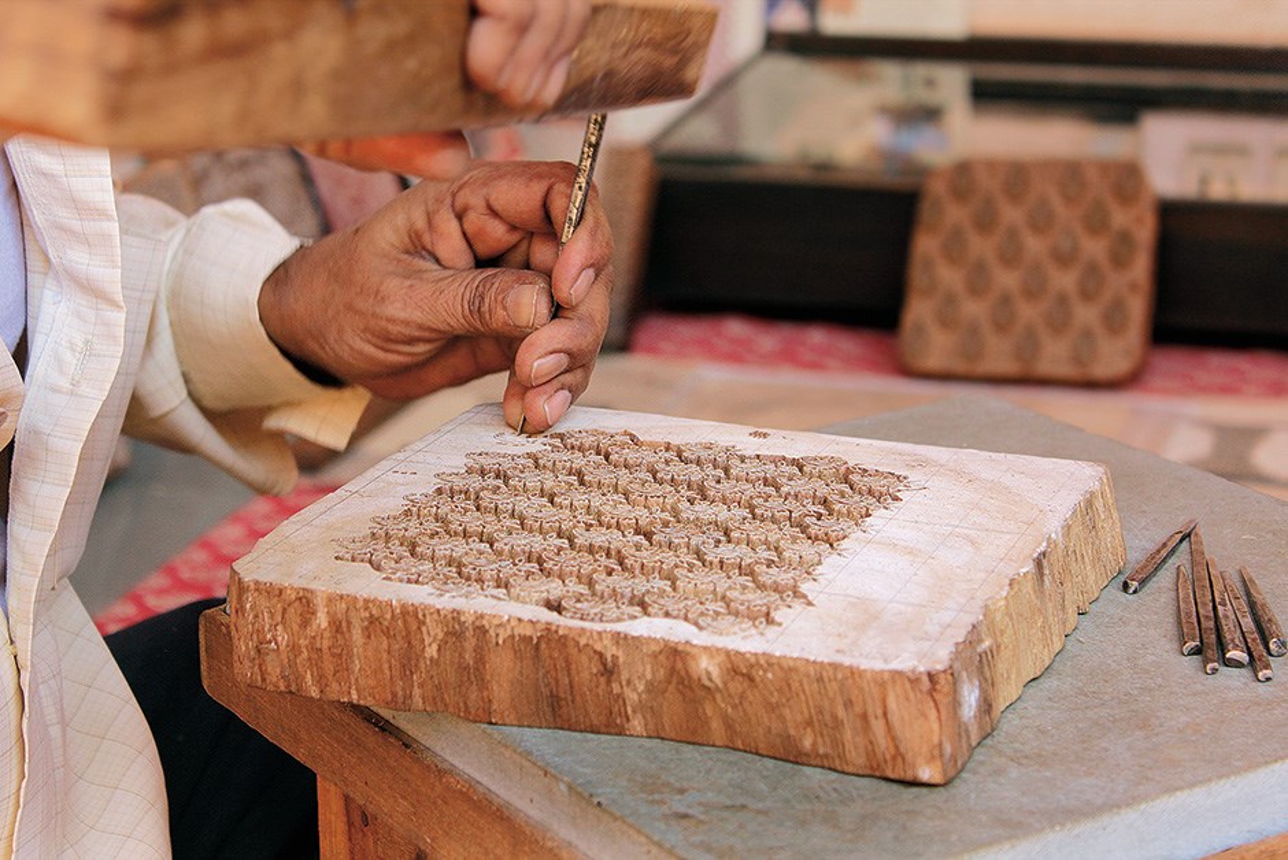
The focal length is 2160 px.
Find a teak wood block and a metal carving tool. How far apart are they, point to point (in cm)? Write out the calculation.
Teak wood block: pixel (674, 679), depth ≈ 69.7 cm
Metal carving tool: pixel (578, 191), depth ≈ 87.2 cm
Difference in the image plane ≈ 18.1 cm
Depth difference = 87.2 − 69.7 = 17.5 cm
Total distance = √(difference in the image plane² + depth difference²) = √(18.1² + 17.5²) = 25.2 cm
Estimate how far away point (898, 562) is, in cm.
74.1
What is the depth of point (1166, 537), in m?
0.852
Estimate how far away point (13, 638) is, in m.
0.806
